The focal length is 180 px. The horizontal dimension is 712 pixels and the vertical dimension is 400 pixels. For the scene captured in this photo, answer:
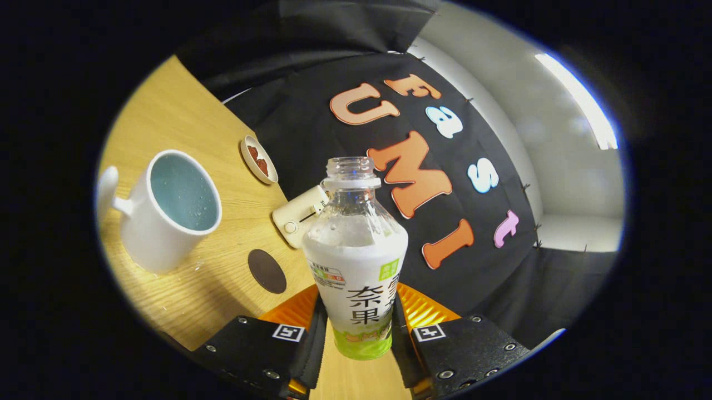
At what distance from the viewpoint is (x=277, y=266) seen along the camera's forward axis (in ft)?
0.799

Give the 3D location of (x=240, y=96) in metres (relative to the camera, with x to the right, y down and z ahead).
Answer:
(-0.648, -0.680, 0.630)

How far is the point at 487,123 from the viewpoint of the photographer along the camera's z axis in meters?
0.897

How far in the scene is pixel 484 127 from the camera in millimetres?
876

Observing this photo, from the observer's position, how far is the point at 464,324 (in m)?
0.061

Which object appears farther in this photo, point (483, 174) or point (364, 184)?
point (483, 174)

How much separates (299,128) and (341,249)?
77.2 cm

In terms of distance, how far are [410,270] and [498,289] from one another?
2.259 feet

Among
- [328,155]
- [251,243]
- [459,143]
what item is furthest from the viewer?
[459,143]

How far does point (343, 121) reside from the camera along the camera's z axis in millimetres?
699

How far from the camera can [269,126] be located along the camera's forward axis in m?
0.666

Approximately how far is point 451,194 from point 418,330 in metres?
0.785

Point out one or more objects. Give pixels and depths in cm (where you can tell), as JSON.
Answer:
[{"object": "bottle", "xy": [356, 261], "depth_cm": 7.6}, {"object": "small dish", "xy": [259, 159]}, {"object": "pale timer-like box", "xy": [299, 218]}, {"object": "cup", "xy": [167, 210]}, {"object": "counter", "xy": [183, 128]}, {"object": "coaster", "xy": [267, 270], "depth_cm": 21.2}]

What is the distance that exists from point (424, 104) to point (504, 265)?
3.819 feet

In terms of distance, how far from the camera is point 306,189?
0.661 metres

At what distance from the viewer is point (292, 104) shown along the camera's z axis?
68.2cm

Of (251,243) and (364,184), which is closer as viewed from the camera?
(364,184)

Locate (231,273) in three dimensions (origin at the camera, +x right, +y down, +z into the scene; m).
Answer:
(-0.139, 0.082, 0.148)
